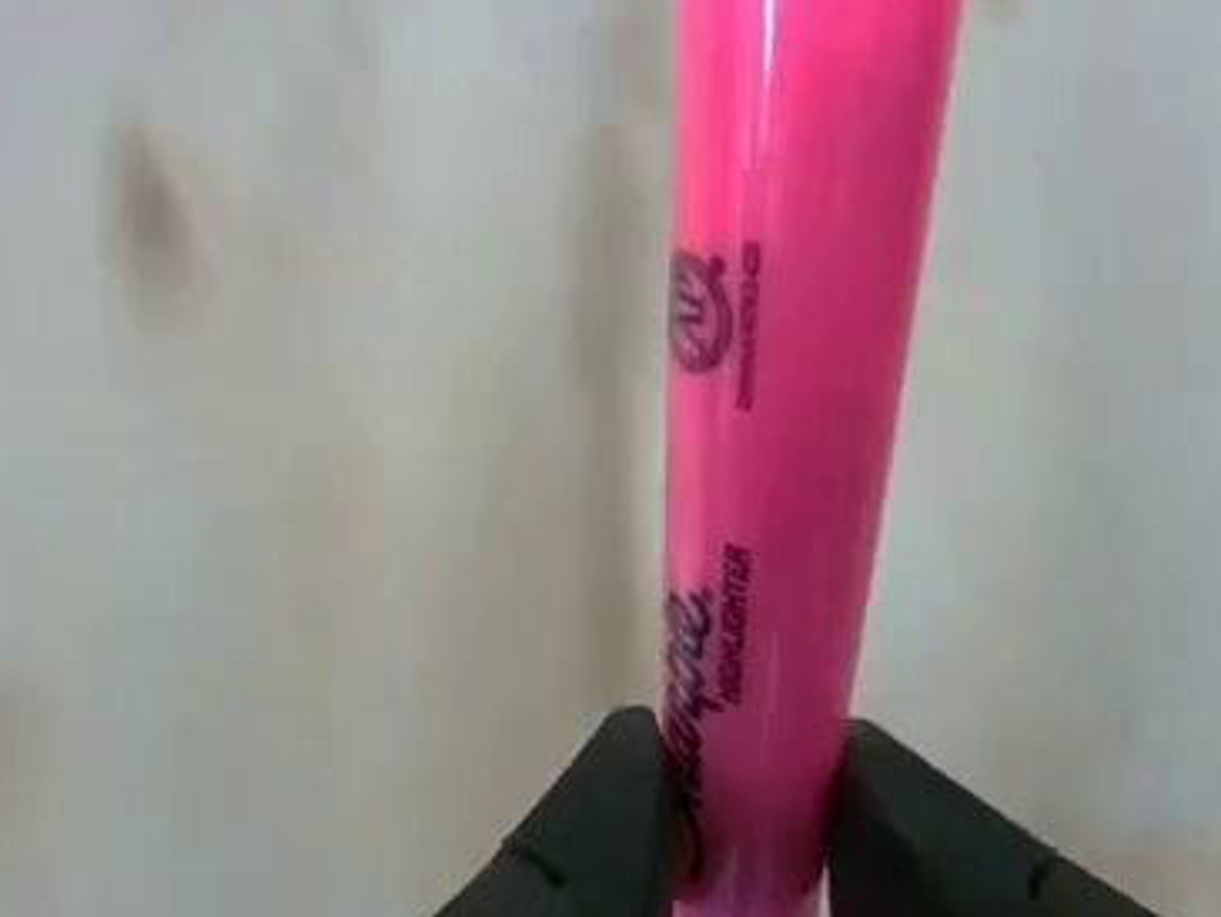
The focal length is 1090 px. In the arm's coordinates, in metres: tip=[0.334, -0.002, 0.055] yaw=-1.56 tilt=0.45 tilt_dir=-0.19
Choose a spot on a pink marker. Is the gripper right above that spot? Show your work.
Pink marker: pixel (791, 466)
Going straight down, the gripper lands at: (762, 764)
Error right in the image: about -0.005 m, ignoring height (the point only appears right of the landing spot because of the viewpoint)
Error up in the image: about 0.023 m
Image right, in the arm's axes = (cos(yaw), sin(yaw)) = (cos(-1.56), sin(-1.56)) = (0.011, -1.000)
Image up, in the arm's axes = (-sin(yaw), cos(yaw)) = (1.000, 0.011)
Move = error right * image right + error up * image up = -0.005 * (0.011, -1.000) + 0.023 * (1.000, 0.011) = (0.023, 0.005) m
Target = tip + move = (0.334, -0.002) + (0.023, 0.005) = (0.357, 0.003) m
Length of the move = sqrt(0.023^2 + 0.005^2) = 0.024 m
Lined up (within 0.02 m)? 0.024 >= 0.02, so no
